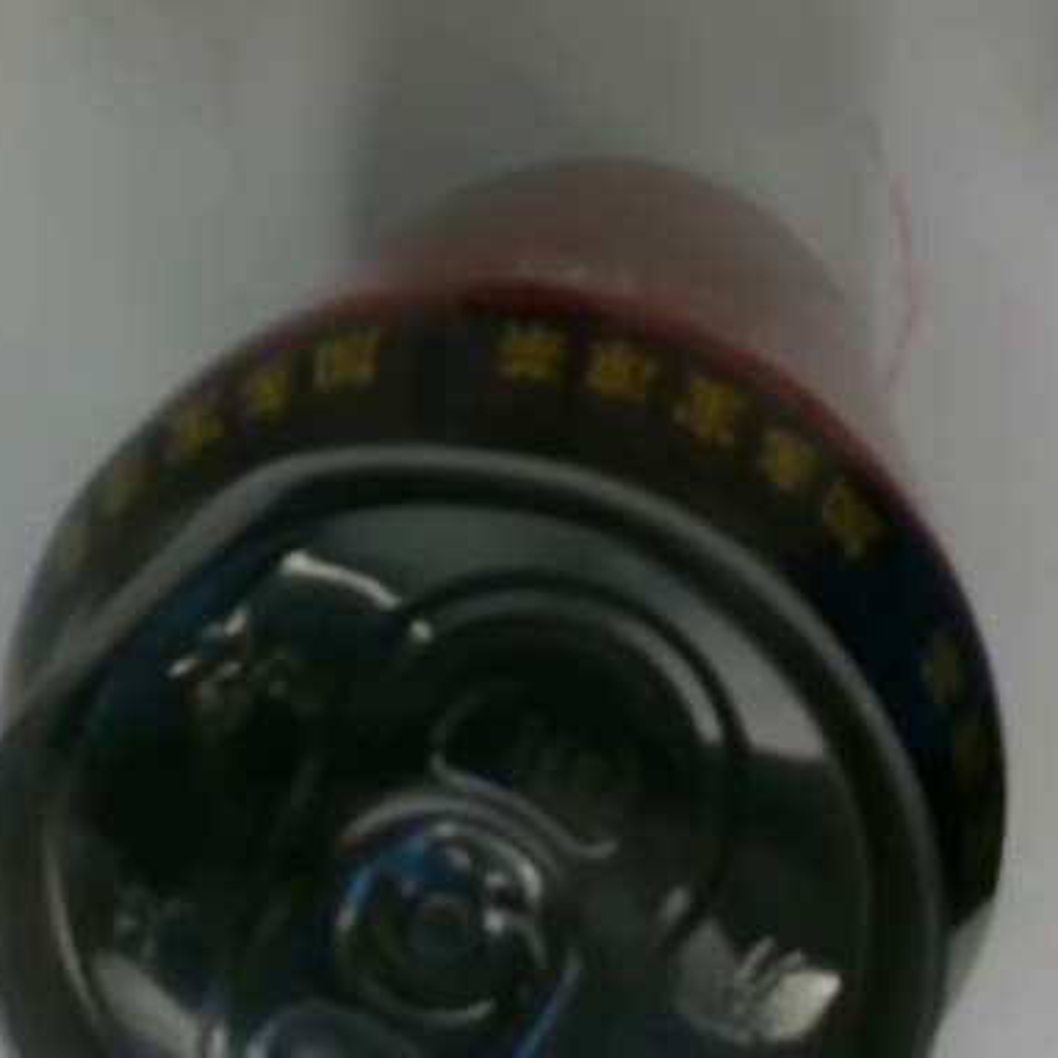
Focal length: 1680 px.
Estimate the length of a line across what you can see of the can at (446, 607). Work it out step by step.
Physical size ≈ 5.7 cm
Edge pixels: (26, 607), (967, 607)
Size in pixels = 967 - 26 = 941 px
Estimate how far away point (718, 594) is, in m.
0.089
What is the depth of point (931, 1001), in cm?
9.5
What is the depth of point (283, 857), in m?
0.094
